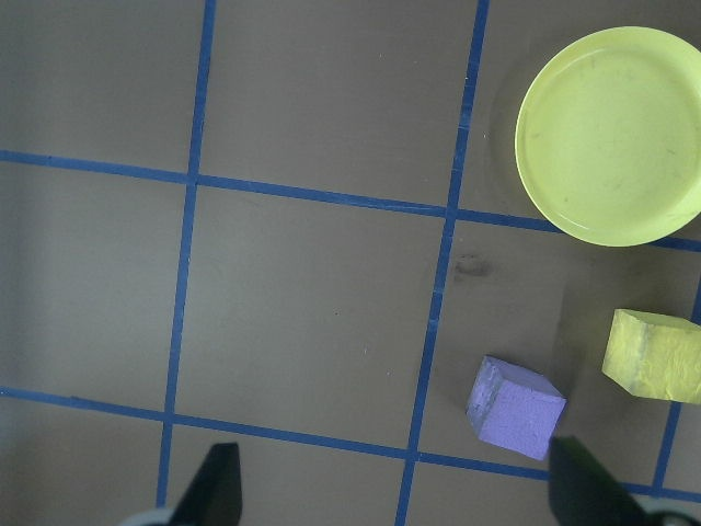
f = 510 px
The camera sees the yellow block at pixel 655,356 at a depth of 41.2 centimeters.
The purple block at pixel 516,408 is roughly 8.1 centimeters across.
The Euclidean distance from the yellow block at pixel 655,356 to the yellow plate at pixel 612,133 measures 19.5 centimeters.
